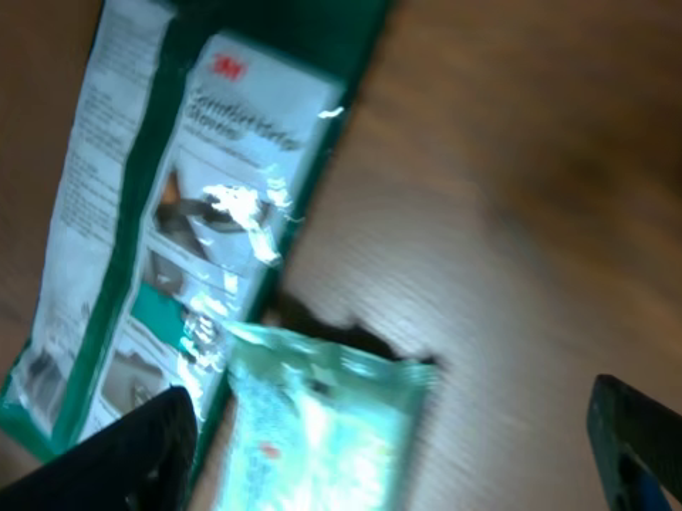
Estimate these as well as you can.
greater camera distance (pixel (230, 349), pixel (556, 398)) = Pixel (230, 349)
distance camera to pixel (417, 90) = 17cm
nearest to cam (pixel (594, 317)|pixel (104, 488)) = Pixel (104, 488)
pixel (475, 396) depth (from camera) = 17cm
